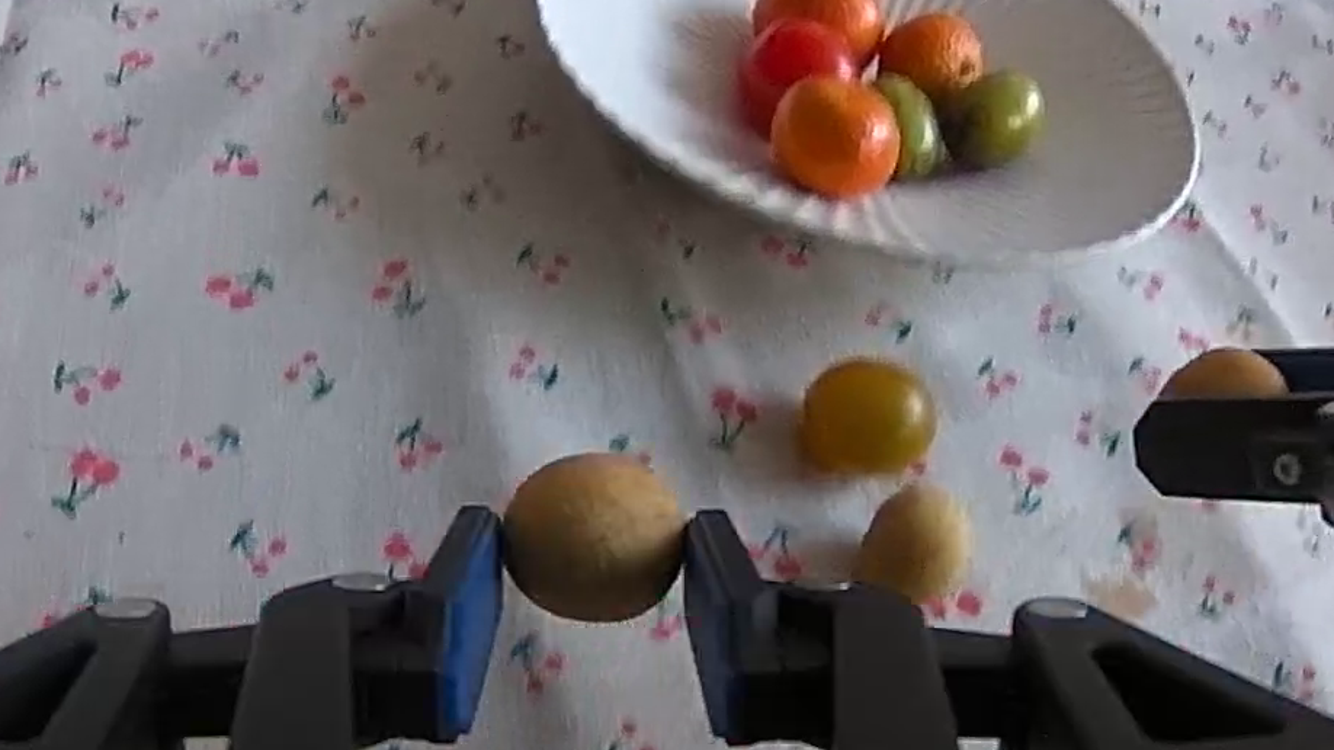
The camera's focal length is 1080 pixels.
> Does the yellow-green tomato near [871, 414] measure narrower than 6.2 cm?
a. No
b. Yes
b.
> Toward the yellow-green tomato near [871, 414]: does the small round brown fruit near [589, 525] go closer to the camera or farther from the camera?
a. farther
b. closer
a.
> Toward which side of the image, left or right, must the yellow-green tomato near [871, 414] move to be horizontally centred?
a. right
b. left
b.
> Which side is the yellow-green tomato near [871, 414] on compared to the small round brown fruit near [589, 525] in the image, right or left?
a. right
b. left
a.
